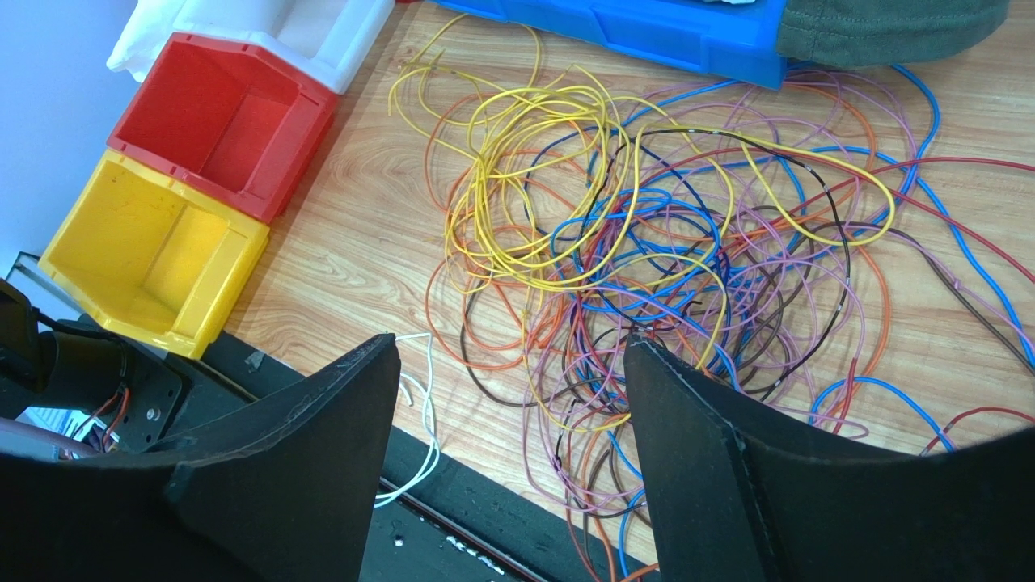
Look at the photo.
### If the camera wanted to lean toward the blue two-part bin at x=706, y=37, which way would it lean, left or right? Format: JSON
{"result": "right"}

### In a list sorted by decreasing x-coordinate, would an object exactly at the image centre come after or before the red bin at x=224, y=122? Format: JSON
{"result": "before"}

